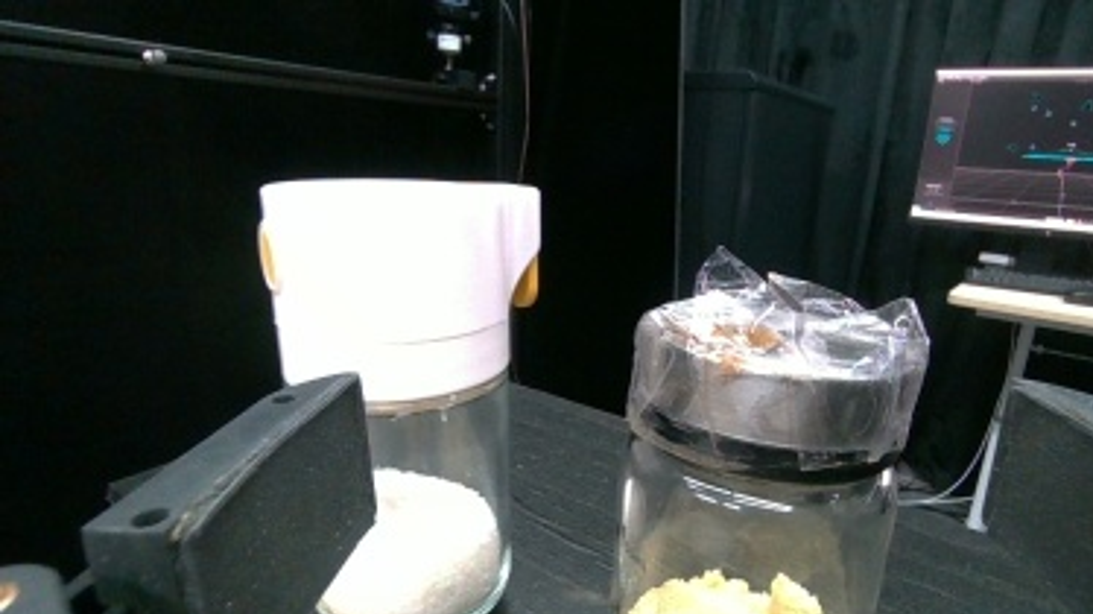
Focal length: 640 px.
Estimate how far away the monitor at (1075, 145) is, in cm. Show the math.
Real size ≈ 36.2 cm
Edge pixels: (1075, 68), (1075, 235)
Apparent size = 235 - 68 = 167 px
Depth = focal length · real size / apparent size = 640 · 36.2 / 167 = 138.7 cm
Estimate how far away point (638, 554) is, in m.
0.131
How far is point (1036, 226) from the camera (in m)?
1.472
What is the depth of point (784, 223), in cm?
171.7
